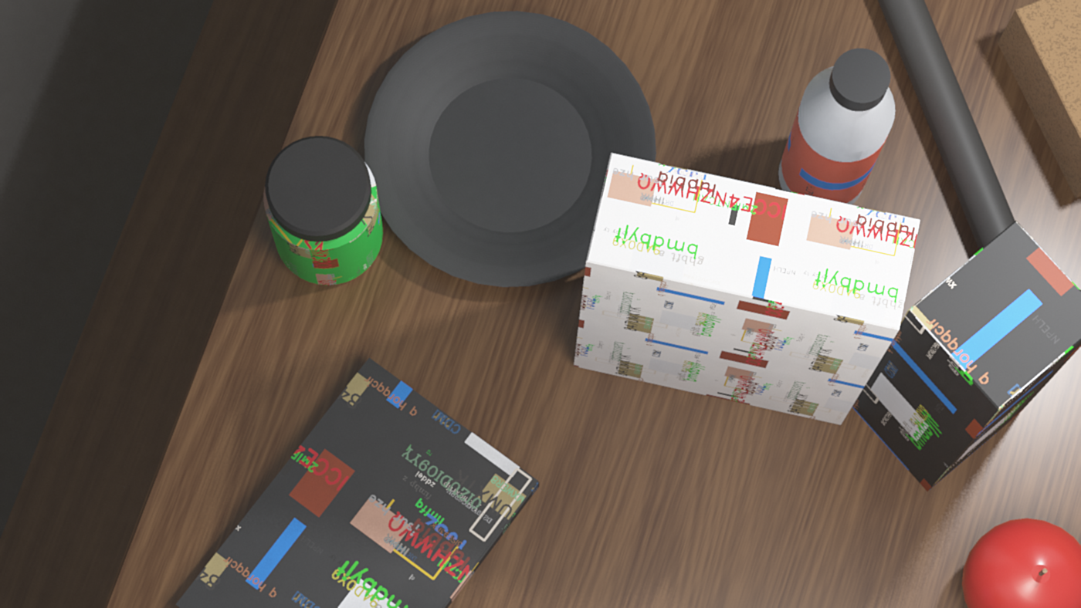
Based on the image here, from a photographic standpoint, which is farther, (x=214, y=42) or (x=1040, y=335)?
(x=214, y=42)

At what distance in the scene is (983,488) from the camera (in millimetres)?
1361

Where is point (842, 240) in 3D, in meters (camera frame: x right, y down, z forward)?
(0.146, -0.031, 1.179)

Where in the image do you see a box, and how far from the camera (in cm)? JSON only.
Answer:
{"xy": [740, 289], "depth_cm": 117.2}

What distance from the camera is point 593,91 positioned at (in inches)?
55.47

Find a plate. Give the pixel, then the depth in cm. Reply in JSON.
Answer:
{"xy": [503, 145], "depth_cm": 140.6}

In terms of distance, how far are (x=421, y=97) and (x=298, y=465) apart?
0.226 metres

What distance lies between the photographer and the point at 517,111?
1412 millimetres

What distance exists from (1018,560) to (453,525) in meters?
0.303

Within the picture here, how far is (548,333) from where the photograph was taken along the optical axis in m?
1.381

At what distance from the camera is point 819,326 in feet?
3.913

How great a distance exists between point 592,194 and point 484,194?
62mm

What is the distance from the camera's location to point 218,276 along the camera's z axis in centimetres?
203.1

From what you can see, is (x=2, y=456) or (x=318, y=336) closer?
(x=318, y=336)

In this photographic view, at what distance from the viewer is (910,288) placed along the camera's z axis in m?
1.391

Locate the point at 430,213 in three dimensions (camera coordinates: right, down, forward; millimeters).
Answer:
(-62, -52, 1388)

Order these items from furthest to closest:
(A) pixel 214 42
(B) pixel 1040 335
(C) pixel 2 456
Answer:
(A) pixel 214 42 > (C) pixel 2 456 > (B) pixel 1040 335

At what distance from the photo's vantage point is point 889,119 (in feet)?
4.239

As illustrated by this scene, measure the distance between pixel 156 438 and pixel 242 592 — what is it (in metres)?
0.688
